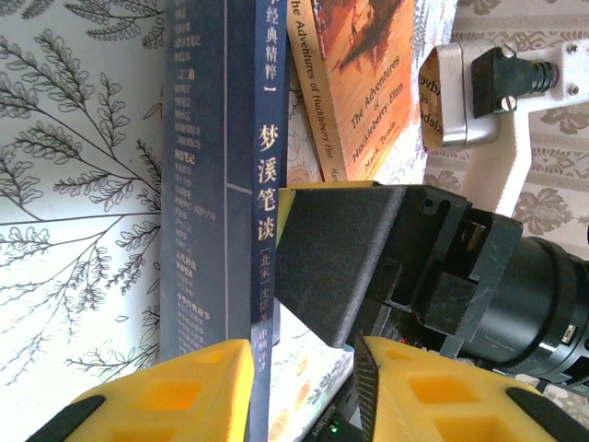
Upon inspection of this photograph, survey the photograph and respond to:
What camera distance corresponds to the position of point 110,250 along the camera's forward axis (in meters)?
0.129

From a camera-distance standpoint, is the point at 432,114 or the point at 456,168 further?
the point at 456,168

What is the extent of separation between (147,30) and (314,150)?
0.131 metres

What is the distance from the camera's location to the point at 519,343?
13.6cm

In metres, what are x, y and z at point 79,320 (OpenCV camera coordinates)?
(-0.077, 0.035, 0.125)

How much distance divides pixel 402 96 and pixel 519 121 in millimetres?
156

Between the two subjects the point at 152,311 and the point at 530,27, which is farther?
the point at 530,27

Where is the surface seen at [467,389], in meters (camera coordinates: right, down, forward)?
(0.031, 0.031, 0.065)

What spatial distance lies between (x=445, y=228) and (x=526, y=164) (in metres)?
0.051

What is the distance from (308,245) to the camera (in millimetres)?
122

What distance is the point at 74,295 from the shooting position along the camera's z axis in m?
0.121

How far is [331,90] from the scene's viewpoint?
190 mm

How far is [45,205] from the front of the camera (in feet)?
0.351

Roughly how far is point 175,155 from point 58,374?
0.284 feet

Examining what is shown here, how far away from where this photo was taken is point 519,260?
13.7 centimetres

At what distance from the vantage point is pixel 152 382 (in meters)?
0.069

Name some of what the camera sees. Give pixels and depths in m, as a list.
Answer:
- orange-brown book (368, 65): 0.215 m

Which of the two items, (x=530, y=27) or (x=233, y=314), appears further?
(x=530, y=27)
